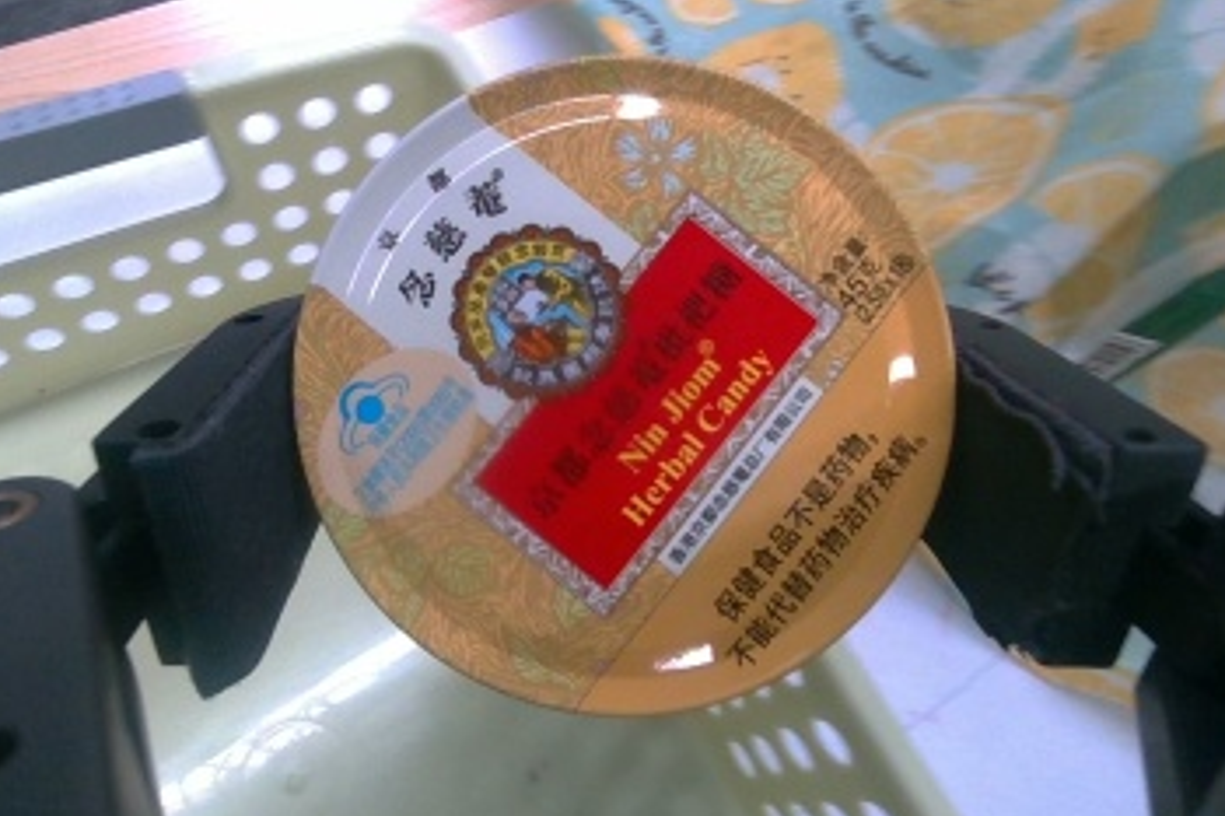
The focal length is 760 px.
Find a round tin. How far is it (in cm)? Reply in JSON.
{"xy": [624, 358], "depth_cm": 6.9}
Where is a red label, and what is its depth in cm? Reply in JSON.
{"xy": [610, 446], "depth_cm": 6.9}
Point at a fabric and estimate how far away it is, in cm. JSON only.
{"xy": [1069, 124], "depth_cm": 17.7}
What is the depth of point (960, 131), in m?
0.200
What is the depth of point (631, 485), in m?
0.070
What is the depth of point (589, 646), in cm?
6.9
